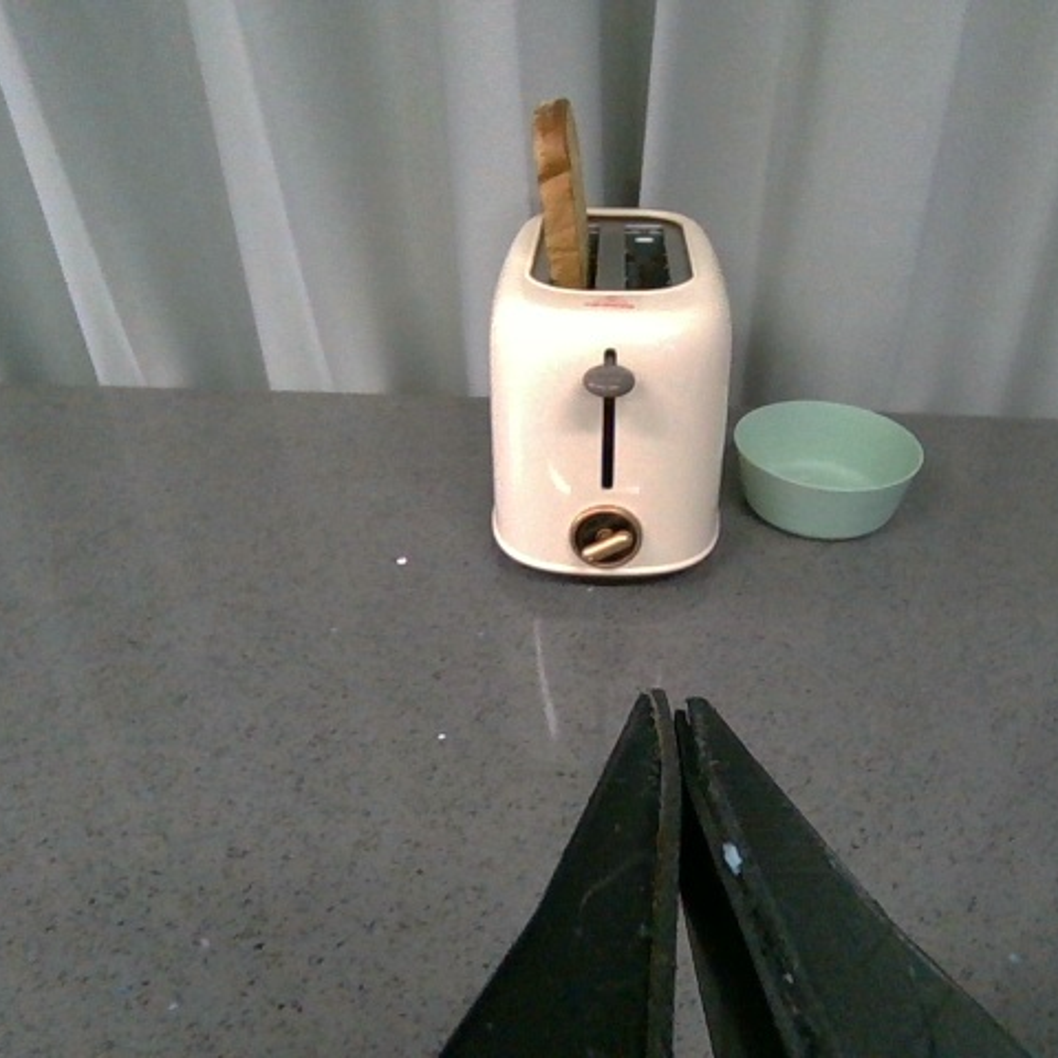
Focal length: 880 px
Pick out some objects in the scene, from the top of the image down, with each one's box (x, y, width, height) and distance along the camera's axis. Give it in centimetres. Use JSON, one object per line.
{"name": "bread slice", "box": [533, 99, 56, 190], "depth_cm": 46.3}
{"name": "cream toaster", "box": [489, 209, 243, 368], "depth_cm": 42.2}
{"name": "green bowl", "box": [734, 401, 190, 139], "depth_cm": 62.5}

